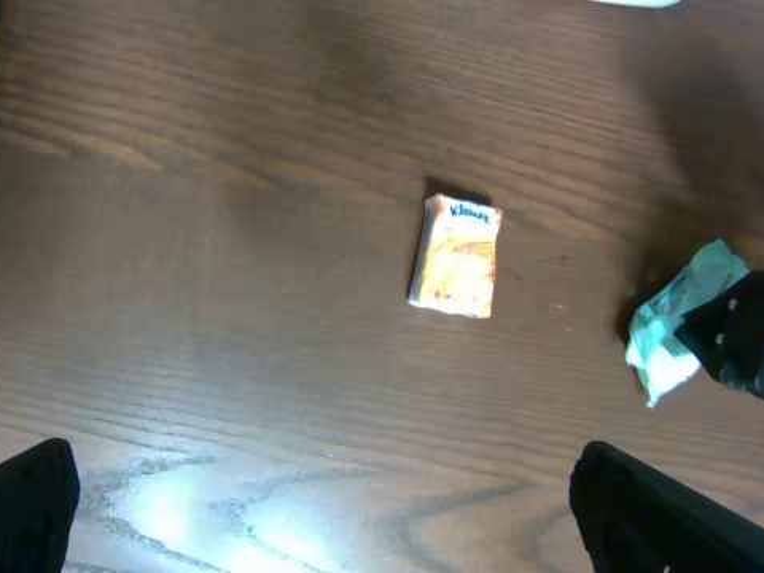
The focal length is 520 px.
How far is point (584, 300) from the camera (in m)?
0.378
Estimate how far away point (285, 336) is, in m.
0.347
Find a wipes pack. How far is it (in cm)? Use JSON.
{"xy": [658, 333], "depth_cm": 35.6}
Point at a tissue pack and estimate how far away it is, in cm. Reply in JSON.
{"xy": [457, 257], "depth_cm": 33.3}
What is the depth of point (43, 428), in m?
0.323
